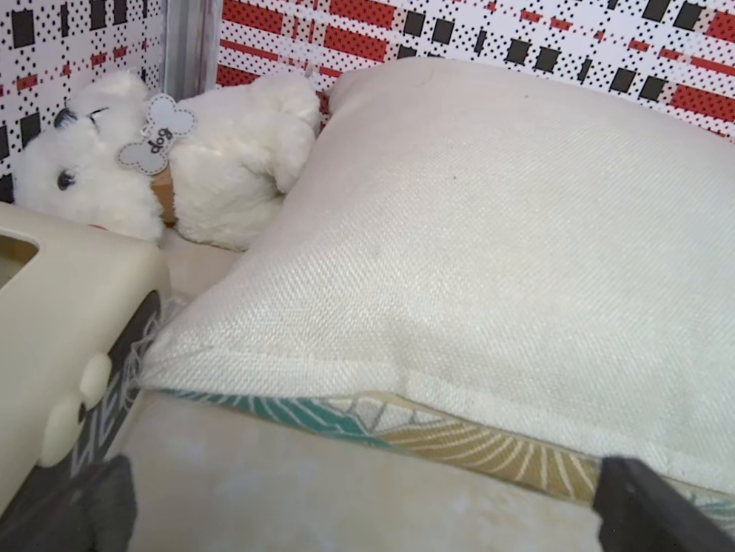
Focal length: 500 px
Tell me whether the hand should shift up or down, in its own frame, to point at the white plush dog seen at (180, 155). Down.
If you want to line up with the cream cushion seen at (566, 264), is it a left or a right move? Right.
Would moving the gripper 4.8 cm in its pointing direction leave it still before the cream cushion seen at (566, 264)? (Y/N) Y.
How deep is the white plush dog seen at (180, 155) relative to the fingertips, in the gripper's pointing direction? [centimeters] 26.4 cm.
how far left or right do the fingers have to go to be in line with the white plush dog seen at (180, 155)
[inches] Left 4.9 in.
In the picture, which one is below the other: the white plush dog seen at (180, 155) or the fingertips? The fingertips.
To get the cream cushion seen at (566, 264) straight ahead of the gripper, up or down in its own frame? Down.
